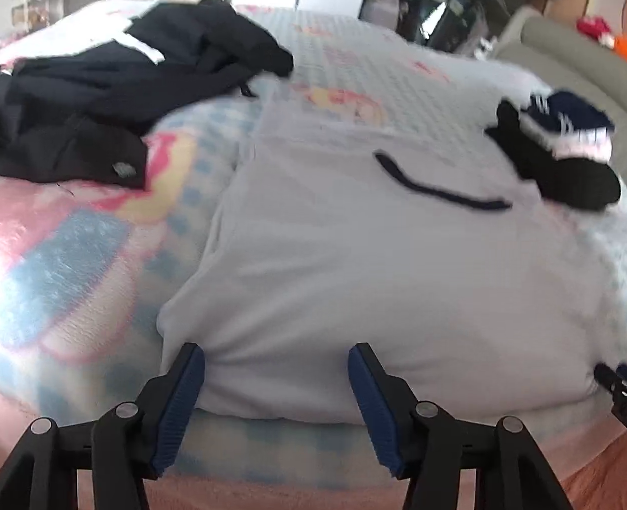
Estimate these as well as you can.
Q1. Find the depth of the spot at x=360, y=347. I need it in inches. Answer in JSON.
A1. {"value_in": 4.4}

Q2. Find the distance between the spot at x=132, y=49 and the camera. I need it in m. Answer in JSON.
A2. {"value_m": 0.269}

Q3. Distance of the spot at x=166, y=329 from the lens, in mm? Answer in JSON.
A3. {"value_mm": 107}

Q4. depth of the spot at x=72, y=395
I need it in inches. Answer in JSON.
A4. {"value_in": 3.1}

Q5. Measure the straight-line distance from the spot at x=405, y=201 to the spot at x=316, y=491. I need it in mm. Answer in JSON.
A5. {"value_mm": 197}

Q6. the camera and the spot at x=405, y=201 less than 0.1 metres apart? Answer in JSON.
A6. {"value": false}

